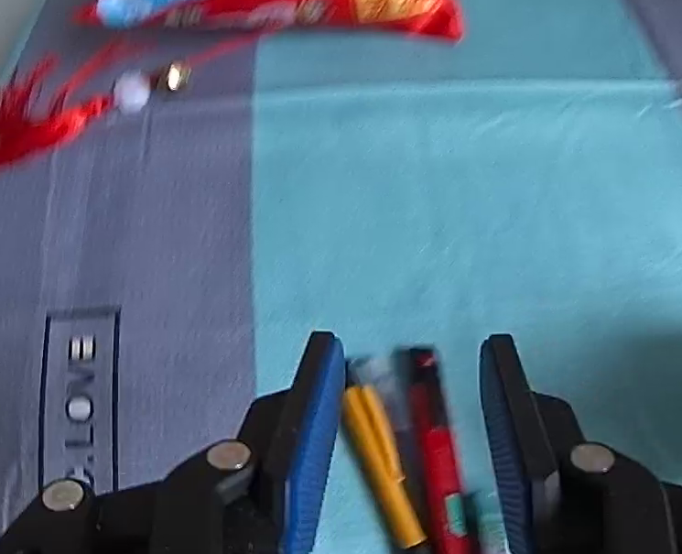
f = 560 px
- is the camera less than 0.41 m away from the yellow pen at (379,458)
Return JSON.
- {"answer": true}
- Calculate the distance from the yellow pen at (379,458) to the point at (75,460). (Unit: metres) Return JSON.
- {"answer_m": 0.127}
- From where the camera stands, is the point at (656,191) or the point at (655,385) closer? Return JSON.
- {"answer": "point at (655,385)"}
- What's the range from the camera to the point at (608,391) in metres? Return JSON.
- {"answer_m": 0.220}
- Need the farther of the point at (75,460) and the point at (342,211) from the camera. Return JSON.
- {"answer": "point at (342,211)"}
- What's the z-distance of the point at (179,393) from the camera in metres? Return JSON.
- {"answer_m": 0.225}
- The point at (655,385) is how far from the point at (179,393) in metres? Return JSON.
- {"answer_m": 0.205}
